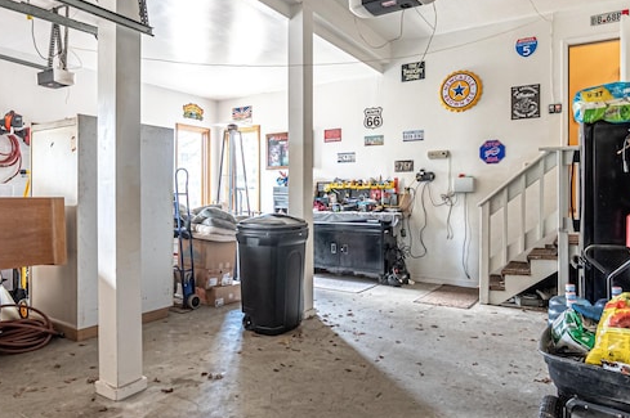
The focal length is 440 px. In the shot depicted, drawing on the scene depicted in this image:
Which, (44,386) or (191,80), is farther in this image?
(191,80)

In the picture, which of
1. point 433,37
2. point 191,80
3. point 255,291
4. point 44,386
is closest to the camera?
point 44,386

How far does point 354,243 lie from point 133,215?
4051 mm

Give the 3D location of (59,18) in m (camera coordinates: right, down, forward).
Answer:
(-1.55, -1.16, 2.55)

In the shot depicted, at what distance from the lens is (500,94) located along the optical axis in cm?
579

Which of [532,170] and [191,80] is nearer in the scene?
[532,170]

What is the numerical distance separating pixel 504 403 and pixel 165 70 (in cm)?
623

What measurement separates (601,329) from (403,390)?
1.21 meters

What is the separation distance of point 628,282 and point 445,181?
3.06 metres

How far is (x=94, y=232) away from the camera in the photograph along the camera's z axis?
3686 millimetres

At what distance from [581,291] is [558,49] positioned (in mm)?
3287

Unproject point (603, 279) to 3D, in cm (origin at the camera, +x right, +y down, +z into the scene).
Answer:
(216, 53, 344)

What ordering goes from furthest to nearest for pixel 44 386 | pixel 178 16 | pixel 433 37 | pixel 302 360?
pixel 433 37 → pixel 178 16 → pixel 302 360 → pixel 44 386

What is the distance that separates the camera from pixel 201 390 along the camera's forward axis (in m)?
2.73

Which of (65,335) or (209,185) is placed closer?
(65,335)

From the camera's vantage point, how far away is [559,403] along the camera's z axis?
7.02ft

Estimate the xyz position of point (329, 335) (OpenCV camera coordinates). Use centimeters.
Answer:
(12, 110, 389)

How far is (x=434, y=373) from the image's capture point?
3086mm

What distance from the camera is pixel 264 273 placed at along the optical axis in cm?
380

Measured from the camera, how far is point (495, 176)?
19.3ft

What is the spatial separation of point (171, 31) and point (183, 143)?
3460 millimetres

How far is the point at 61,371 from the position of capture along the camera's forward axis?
2.99m

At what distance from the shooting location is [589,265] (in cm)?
345
